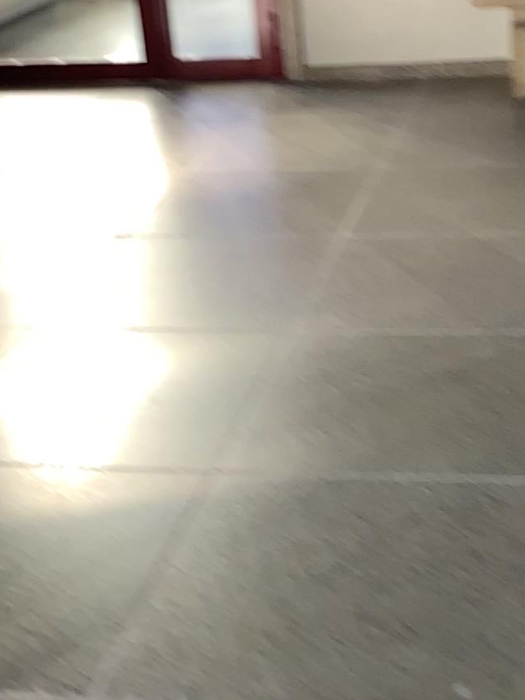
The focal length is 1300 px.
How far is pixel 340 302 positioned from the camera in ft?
11.2

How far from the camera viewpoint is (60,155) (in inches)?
193

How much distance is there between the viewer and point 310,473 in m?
2.66

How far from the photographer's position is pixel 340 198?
164 inches

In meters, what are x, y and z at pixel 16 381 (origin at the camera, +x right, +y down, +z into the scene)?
(-0.59, 0.07, 3.16)

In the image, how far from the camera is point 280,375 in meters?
3.07

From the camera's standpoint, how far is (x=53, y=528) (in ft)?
8.41

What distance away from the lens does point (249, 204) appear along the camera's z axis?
13.8 ft

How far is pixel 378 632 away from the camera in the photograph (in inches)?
85.5

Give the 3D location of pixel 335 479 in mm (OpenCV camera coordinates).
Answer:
(146, 257, 2628)

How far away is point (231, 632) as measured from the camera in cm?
222
